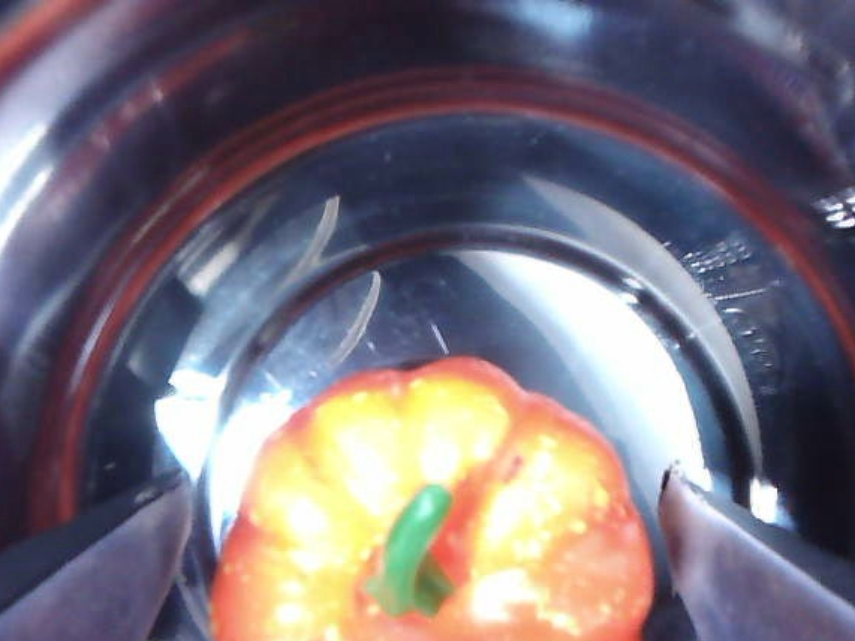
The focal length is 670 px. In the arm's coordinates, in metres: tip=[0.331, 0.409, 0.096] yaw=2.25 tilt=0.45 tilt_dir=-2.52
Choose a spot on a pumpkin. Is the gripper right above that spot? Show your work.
Pumpkin: pixel (445, 554)
Where the gripper would land: (426, 487)
Gap right in the picture ≈ 0.002 m
Gap up in the picture ≈ -0.007 m
Picture right, in the arm's axes = (cos(yaw), sin(yaw)) = (cos(2.25), sin(2.25)) = (-0.628, 0.778)
Picture up, in the arm's axes = (-sin(yaw), cos(yaw)) = (-0.778, -0.628)
Move = gap right × picture right + gap up × picture up = 0.002 × (-0.628, 0.778) + (-0.007) × (-0.778, -0.628) = (0.004, 0.006) m
New position = tip + move = (0.331, 0.409) + (0.004, 0.006) = (0.335, 0.415) m
Length of the move = √(0.004² + 0.006²) = 0.007 m
Lined up (within 0.02 m)? 0.007 < 0.02, so yes
